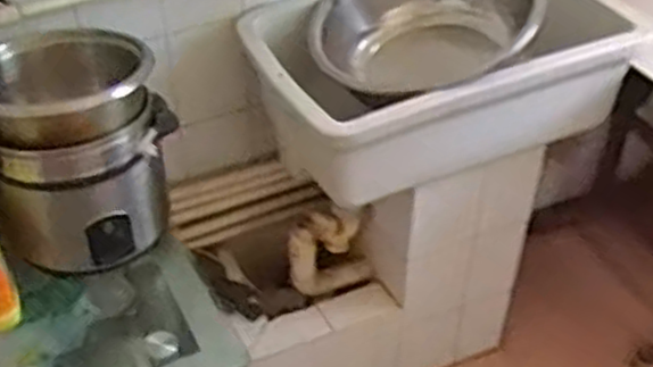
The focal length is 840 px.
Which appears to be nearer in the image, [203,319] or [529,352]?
[203,319]

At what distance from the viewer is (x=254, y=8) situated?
57.94 inches

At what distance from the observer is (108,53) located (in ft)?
4.067

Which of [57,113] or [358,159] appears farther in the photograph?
[358,159]

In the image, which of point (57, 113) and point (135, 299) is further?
point (135, 299)

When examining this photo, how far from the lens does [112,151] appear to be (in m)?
1.227

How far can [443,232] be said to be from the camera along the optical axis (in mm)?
1541

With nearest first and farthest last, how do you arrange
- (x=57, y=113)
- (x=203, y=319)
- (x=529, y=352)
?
1. (x=57, y=113)
2. (x=203, y=319)
3. (x=529, y=352)

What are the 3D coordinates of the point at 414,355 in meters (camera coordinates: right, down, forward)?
(0.180, 0.356, 1.721)

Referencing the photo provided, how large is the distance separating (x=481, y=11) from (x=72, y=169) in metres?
0.727

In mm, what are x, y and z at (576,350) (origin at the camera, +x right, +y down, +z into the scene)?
(540, 368, 1852)

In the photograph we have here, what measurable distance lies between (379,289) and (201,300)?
1.401ft

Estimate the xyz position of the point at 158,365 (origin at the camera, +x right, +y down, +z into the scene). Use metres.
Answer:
(-0.253, 0.275, 1.226)

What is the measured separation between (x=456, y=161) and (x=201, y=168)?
1.585ft

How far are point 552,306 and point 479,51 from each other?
73.1 centimetres

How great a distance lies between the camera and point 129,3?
136.1 centimetres

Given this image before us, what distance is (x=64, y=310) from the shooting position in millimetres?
1297

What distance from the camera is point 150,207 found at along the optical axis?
1.282 m

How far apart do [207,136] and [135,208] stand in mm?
348

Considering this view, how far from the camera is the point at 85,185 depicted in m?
1.230

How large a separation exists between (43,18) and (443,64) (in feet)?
2.192

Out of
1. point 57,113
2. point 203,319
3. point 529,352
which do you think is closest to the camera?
point 57,113

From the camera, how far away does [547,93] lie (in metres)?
1.415
